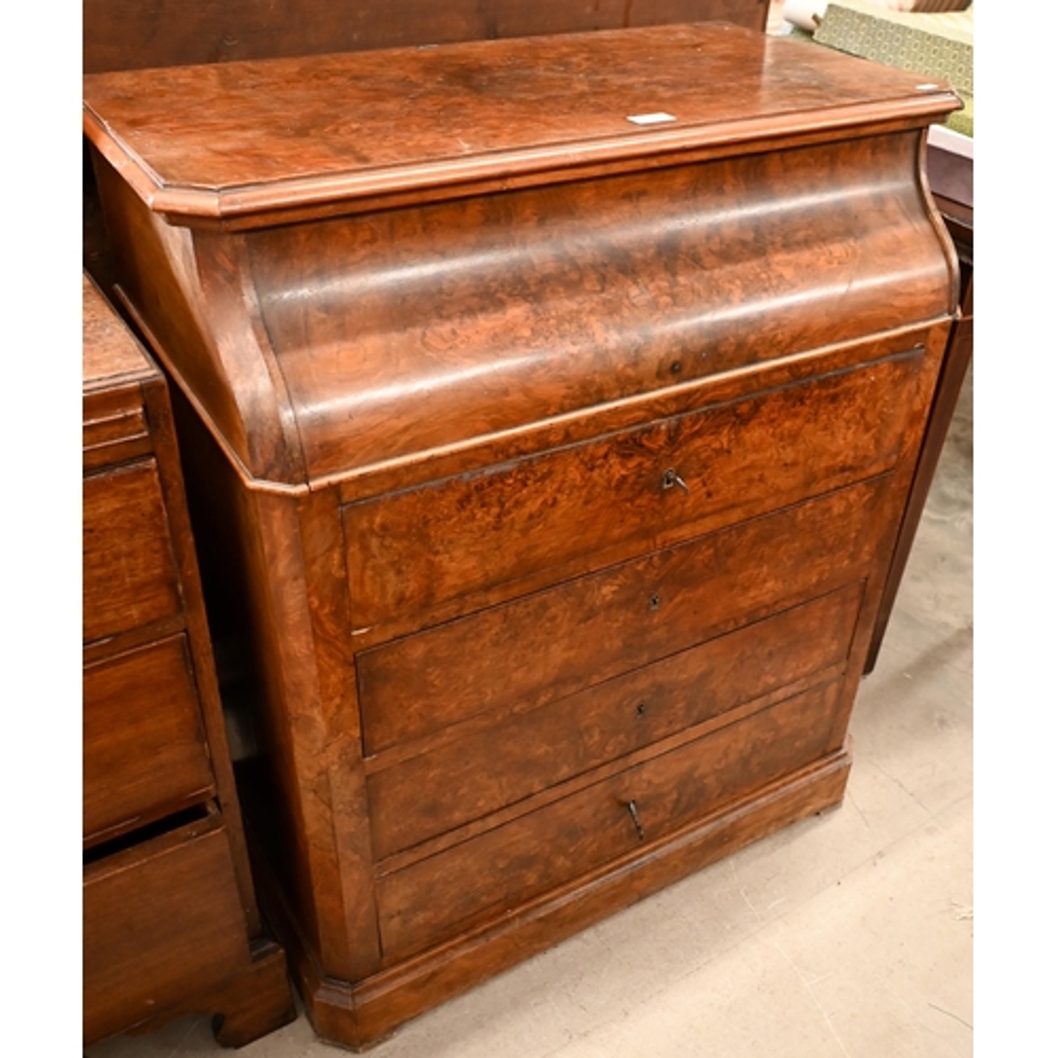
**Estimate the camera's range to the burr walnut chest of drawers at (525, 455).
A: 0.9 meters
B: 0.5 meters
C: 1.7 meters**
C

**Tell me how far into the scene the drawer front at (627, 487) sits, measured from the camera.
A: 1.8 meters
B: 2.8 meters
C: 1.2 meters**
A

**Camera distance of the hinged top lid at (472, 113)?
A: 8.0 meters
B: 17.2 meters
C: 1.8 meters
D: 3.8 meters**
C

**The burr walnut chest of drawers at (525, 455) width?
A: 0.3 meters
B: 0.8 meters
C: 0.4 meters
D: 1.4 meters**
B

